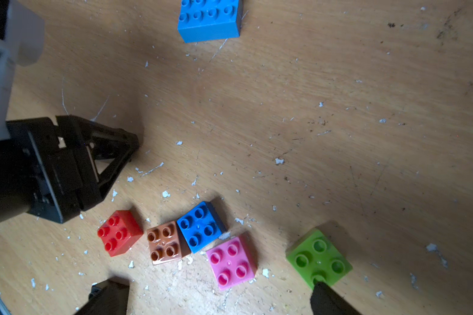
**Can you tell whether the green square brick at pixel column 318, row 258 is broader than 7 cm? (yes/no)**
No.

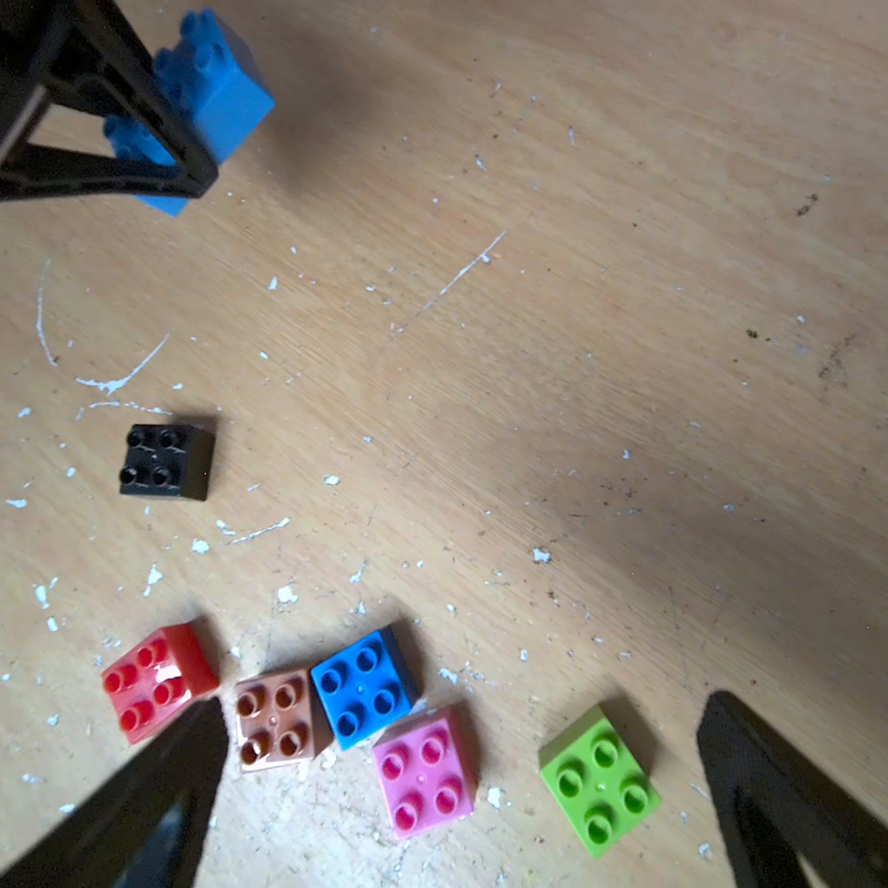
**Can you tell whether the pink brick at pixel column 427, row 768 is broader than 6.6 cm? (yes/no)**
No.

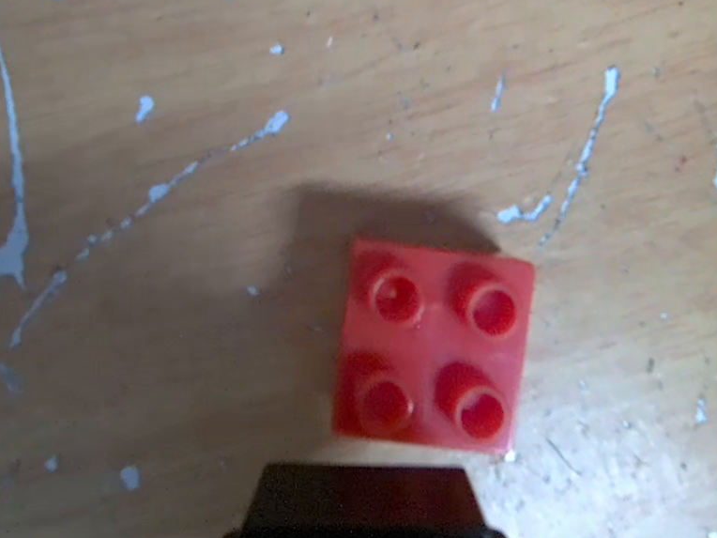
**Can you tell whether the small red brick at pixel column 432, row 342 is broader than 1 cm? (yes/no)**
Yes.

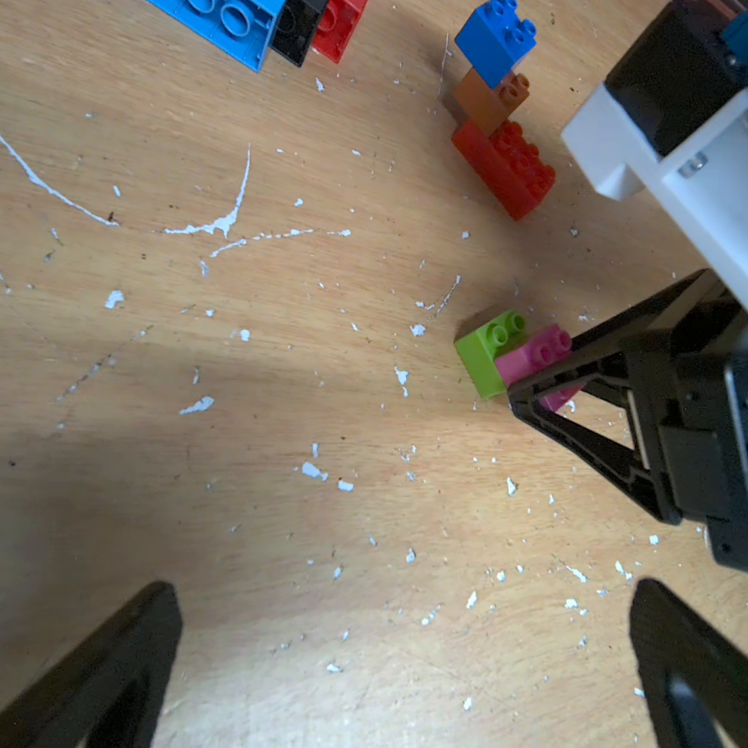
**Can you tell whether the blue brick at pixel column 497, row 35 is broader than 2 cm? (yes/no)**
Yes.

